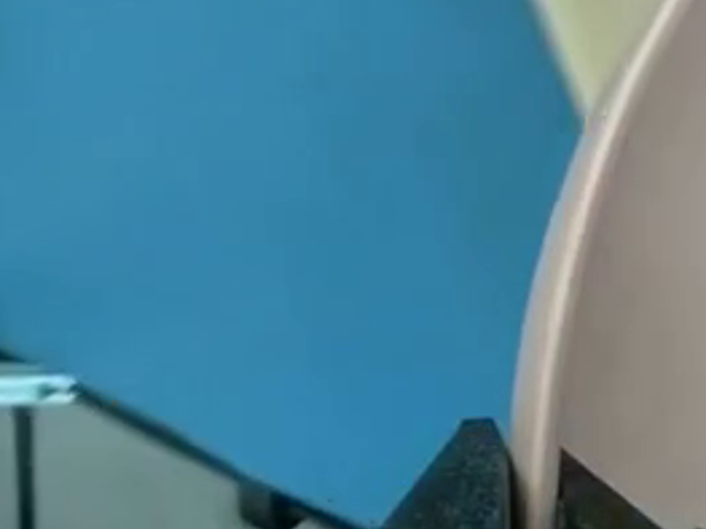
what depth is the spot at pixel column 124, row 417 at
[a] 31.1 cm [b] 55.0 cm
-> [b] 55.0 cm
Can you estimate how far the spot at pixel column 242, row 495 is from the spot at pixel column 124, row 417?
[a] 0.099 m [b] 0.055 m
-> [a] 0.099 m
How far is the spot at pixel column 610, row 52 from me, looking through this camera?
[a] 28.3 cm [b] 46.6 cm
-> [a] 28.3 cm
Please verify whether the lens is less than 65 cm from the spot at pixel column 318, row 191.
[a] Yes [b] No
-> [a] Yes
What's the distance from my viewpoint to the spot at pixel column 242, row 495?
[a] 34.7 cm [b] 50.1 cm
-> [b] 50.1 cm
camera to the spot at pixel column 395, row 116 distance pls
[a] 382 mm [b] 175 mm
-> [a] 382 mm
